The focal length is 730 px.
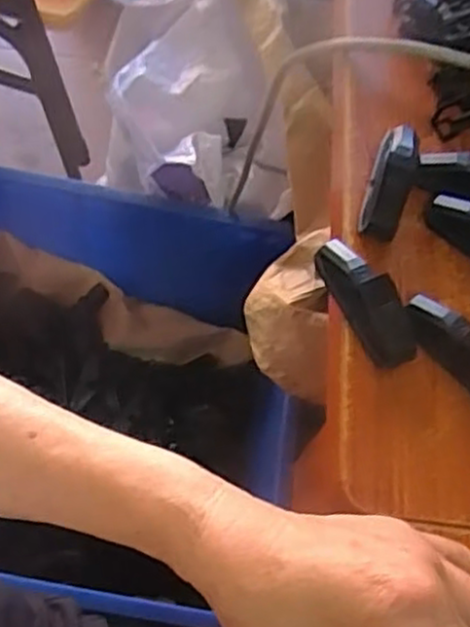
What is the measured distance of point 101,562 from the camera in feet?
2.54

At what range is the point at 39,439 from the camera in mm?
311

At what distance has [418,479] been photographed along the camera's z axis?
351 mm

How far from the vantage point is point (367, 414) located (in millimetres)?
365

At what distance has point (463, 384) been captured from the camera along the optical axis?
1.249 feet

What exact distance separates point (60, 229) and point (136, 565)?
38.4 cm

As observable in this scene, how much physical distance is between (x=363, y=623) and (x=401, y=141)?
0.27 m

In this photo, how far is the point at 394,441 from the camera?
14.18 inches

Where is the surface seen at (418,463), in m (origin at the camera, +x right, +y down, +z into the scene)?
(0.089, 0.075, 0.356)

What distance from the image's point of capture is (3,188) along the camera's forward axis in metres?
0.77

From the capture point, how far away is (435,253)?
1.375ft

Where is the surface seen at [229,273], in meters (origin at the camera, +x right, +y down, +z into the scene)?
(-0.009, -0.041, 0.846)

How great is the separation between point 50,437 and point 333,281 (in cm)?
16.8

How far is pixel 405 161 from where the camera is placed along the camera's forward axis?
1.376 ft

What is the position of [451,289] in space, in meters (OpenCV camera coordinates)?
(0.115, -0.010, 0.409)

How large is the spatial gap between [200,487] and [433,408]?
0.14m

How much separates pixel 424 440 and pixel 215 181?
0.52m
